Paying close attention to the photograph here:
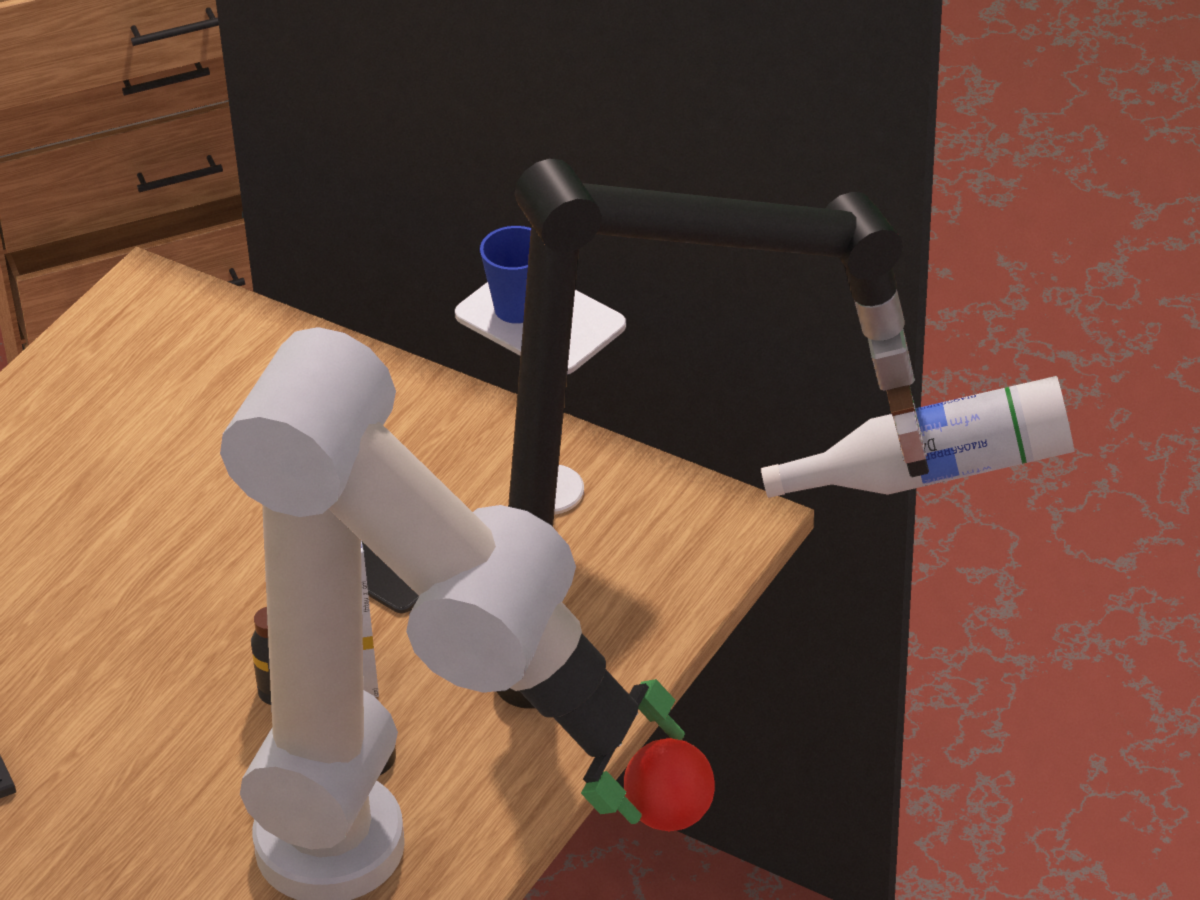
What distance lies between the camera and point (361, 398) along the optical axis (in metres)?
2.672

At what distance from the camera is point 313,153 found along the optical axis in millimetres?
3797

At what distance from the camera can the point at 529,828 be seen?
3088 millimetres

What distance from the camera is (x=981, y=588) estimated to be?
454.3 centimetres

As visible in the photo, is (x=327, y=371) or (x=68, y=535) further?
(x=68, y=535)

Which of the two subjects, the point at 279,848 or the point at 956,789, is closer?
the point at 279,848

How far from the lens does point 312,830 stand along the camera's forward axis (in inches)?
116.88

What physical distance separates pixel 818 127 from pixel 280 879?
94.4 cm

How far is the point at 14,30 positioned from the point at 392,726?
1.540 meters

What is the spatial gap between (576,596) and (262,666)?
1.099 feet

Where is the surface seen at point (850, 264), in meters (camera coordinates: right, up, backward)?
(0.228, 0.169, -3.005)

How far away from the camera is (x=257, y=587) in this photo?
333.0 cm

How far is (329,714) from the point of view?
2.891 meters

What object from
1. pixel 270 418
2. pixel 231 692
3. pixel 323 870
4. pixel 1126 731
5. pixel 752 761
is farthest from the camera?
pixel 1126 731

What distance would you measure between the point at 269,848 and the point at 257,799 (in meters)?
0.084

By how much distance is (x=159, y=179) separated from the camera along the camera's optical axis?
14.997 ft

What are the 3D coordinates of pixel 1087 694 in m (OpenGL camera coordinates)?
(0.649, -0.326, -4.393)
